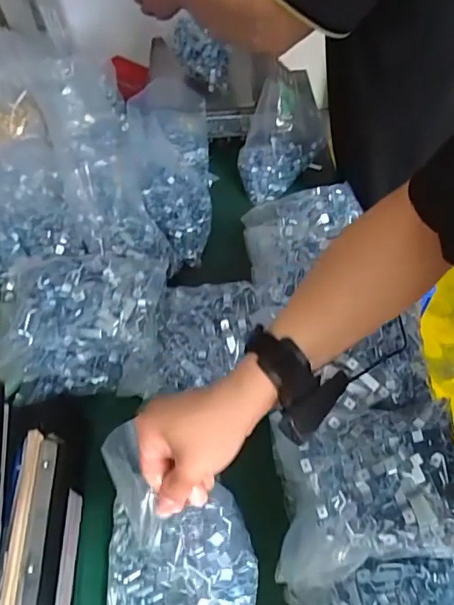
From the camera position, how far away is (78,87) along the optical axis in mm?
1094

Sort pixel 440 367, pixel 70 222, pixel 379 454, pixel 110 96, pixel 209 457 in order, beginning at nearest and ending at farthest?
pixel 209 457, pixel 379 454, pixel 70 222, pixel 110 96, pixel 440 367

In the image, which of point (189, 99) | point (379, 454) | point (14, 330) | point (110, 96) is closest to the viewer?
point (379, 454)

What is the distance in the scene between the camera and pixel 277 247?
70.5 cm

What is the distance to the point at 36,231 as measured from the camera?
2.878 ft

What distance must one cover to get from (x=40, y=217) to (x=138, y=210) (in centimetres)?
16.5

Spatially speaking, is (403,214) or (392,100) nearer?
(403,214)

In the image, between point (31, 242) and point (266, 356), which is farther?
point (31, 242)

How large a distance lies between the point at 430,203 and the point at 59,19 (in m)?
1.250

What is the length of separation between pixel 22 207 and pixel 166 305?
0.361 m

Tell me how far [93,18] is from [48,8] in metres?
0.106

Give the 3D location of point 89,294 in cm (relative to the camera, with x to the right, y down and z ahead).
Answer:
(-17.2, -0.7, 66.2)

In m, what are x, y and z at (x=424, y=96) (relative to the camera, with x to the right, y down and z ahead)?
(0.313, -0.323, 0.728)

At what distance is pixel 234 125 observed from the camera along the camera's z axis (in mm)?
1079

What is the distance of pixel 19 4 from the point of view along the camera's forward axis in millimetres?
1310

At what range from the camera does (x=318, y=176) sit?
1113mm

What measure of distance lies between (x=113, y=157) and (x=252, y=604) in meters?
0.837

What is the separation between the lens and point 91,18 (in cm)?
133.4

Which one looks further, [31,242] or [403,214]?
[31,242]

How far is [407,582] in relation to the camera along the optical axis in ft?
1.538

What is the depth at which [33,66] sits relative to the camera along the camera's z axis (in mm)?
1253

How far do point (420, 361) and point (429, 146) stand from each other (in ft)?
1.524

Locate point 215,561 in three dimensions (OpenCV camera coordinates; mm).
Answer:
(-9, 256, 458)
